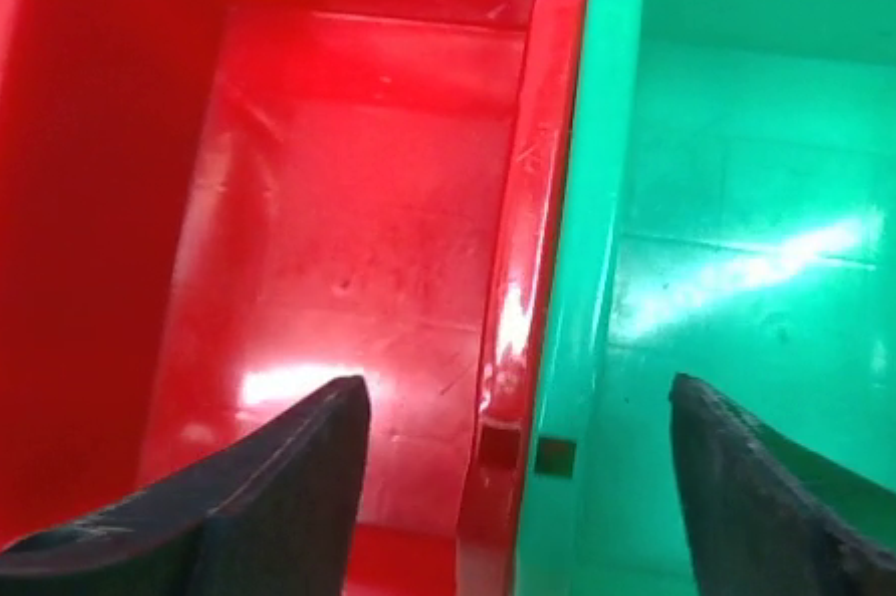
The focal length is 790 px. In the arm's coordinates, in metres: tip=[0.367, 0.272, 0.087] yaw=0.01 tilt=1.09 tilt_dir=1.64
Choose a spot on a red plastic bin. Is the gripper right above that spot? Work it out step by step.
Red plastic bin: at (252, 161)
Spot straight below the gripper: (516, 398)
Offset right in the image ≈ -0.084 m
Offset up in the image ≈ 0.074 m
Image right, in the arm's axes = (cos(yaw), sin(yaw)) = (cos(0.01), sin(0.01)) = (1.000, 0.010)
Image up, in the arm's axes = (-sin(yaw), cos(yaw)) = (-0.010, 1.000)
Move = offset right × image right + offset up × image up = -0.084 × (1.000, 0.010) + 0.074 × (-0.010, 1.000) = (-0.085, 0.073) m
Goal = tip + move = (0.367, 0.272) + (-0.085, 0.073) = (0.282, 0.345) m
Distance to move = √((-0.085)² + 0.073²) = 0.112 m
Lined up (within 0.02 m)? 0.112 ≥ 0.02, so no
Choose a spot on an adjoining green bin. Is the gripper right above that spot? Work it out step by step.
Adjoining green bin: at (858, 189)
Spot straight below the gripper: (516, 398)
Offset right in the image ≈ 0.086 m
Offset up in the image ≈ 0.062 m
Image right, in the arm's axes = (cos(yaw), sin(yaw)) = (cos(0.01), sin(0.01)) = (1.000, 0.010)
Image up, in the arm's axes = (-sin(yaw), cos(yaw)) = (-0.010, 1.000)
Move = offset right × image right + offset up × image up = 0.086 × (1.000, 0.010) + 0.062 × (-0.010, 1.000) = (0.085, 0.063) m
Goal = tip + move = (0.367, 0.272) + (0.085, 0.063) = (0.452, 0.335) m
Distance to move = √(0.085² + 0.063²) = 0.106 m
Lined up (within 0.02 m)? 0.106 ≥ 0.02, so no
